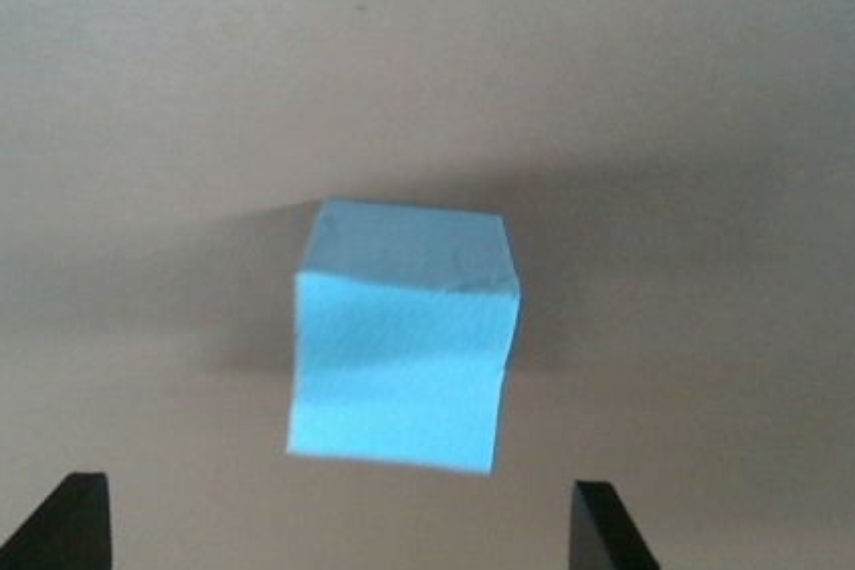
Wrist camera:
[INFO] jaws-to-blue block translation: right 1.4 centimeters, up 4.1 centimeters, forward 5.2 centimeters
